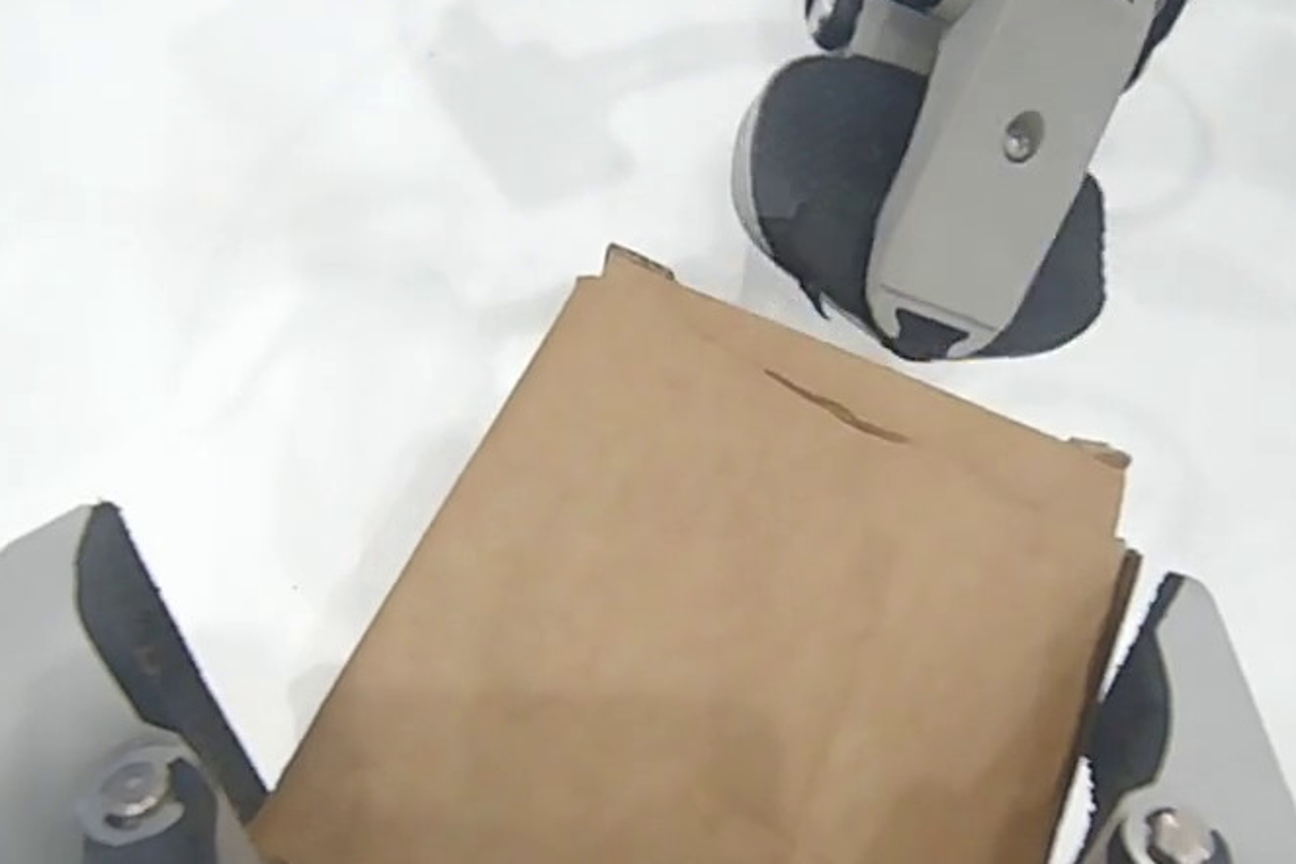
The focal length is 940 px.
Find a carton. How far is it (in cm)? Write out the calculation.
Position in the image: (732, 737)
Opposite edges: (411, 558), (1054, 824)
Apparent size = sqrt((1054 - 411)^2 + (824 - 558)^2) = 696 px
True size ≈ 8.0 cm
Distance from the camera = focal length * true size / apparent size = 940 * 8.0 / 696 = 10.8 cm
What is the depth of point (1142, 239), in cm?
25.6
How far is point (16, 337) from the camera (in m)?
0.19
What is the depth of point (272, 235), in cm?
21.3
